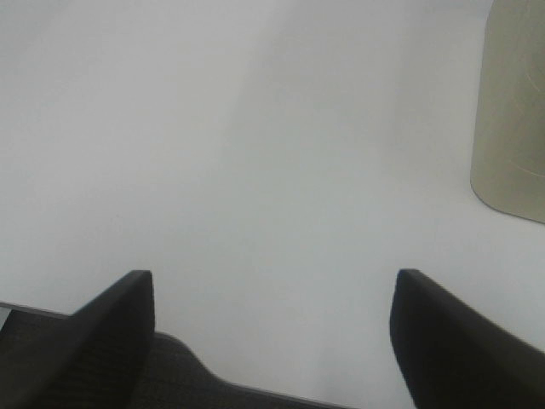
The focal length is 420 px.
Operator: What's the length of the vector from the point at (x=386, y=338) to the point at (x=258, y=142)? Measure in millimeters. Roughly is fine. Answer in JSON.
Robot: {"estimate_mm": 212}
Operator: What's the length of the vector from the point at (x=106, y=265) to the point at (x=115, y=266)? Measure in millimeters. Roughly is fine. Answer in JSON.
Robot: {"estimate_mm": 8}
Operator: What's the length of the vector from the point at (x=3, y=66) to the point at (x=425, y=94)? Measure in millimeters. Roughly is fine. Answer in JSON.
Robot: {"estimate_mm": 467}
